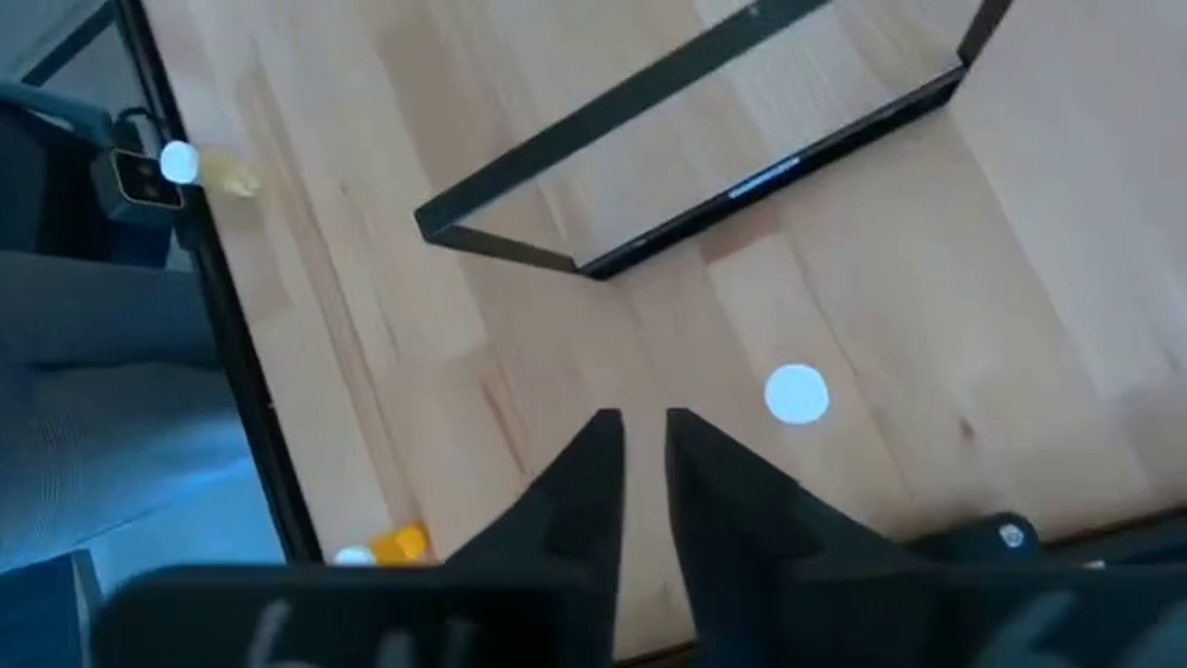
> To pick up the small white-capped bottle at pixel [798, 394], how wide is it across, in centimetres? Format: JSON
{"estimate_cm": 3.2}
